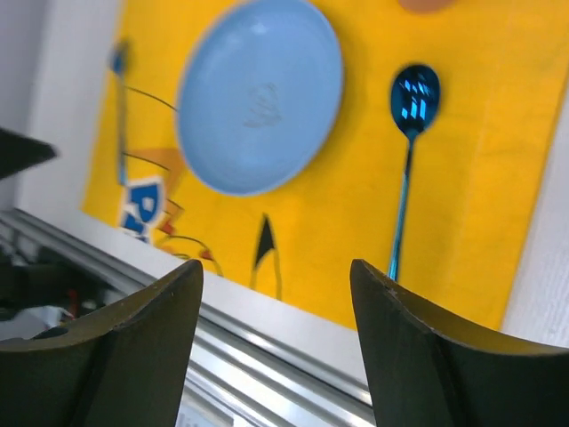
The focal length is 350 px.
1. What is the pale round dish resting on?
A yellow-orange mat
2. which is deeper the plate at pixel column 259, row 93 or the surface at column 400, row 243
the plate at pixel column 259, row 93
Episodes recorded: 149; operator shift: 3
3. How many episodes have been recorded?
149 episodes have been recorded.
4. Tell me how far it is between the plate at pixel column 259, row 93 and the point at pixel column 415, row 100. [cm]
roughly 16.5 centimeters
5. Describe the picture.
A dark two-fingered gripper is above a yellow-orange mat holding a pale blue plate and utensils with thin blue handles.
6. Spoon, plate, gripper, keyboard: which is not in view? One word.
Keyboard
